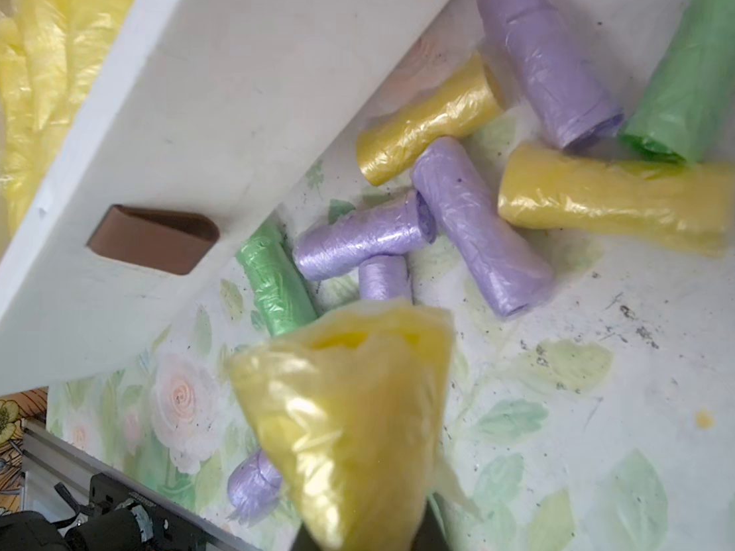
[request] Calculate the distance from the green roll at (720, 30) to the point at (231, 481). Reply in plain English.
[reply] A straight line from the green roll at (720, 30) to the point at (231, 481) would be 40.7 cm long.
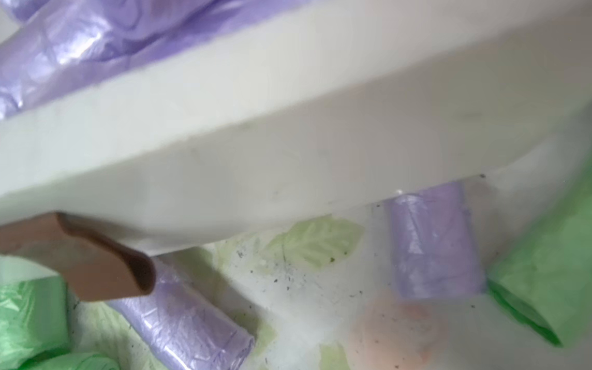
[request] Calculate the distance from the lilac roll at (184, 329) to the point at (180, 319). Reply in plain English.
[reply] A straight line from the lilac roll at (184, 329) to the point at (180, 319) would be 0.5 cm long.
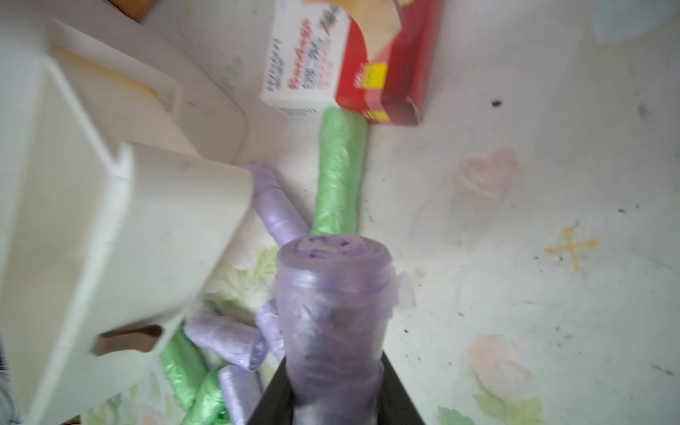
[request] Calculate the distance from the point at (302, 188) to the point at (537, 231). Reply in plain English.
[reply] A straight line from the point at (302, 188) to the point at (537, 231) would be 19.6 cm long.
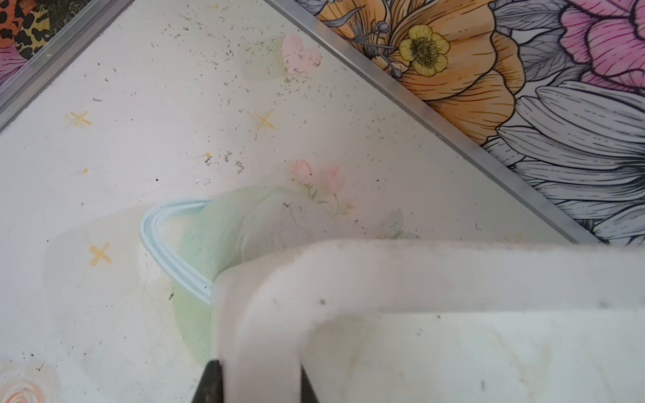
[request] Calculate the distance from the point at (639, 79) to the point at (103, 109). Reply in plain English.
[reply] A straight line from the point at (639, 79) to the point at (103, 109) would be 48.9 cm long.
